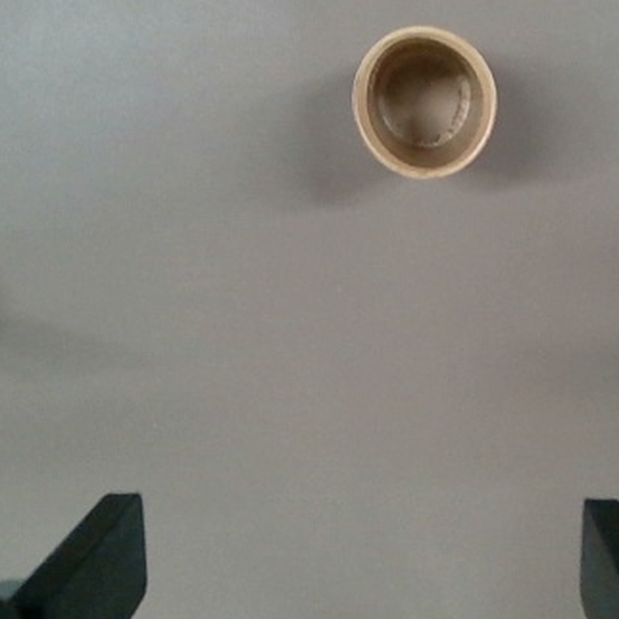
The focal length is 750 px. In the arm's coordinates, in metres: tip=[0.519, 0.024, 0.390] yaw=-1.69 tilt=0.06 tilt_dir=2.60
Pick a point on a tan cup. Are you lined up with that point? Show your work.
Tan cup: at (425, 87)
Where the gripper would land: (412, 234)
Offset right in the picture ≈ 0.010 m
Offset up in the picture ≈ 0.106 m
Picture right, in the arm's axes = (cos(yaw), sin(yaw)) = (cos(-1.69), sin(-1.69)) = (-0.119, -0.993)
Picture up, in the arm's axes = (-sin(yaw), cos(yaw)) = (0.993, -0.119)
Move = offset right × picture right + offset up × picture up = 0.010 × (-0.119, -0.993) + 0.106 × (0.993, -0.119) = (0.104, -0.023) m
Goal = tip + move = (0.519, 0.024) + (0.104, -0.023) = (0.623, 0.001) m
Distance to move = √(0.104² + (-0.023)²) = 0.107 m
Lined up (within 0.02 m)? 0.107 ≥ 0.02, so no
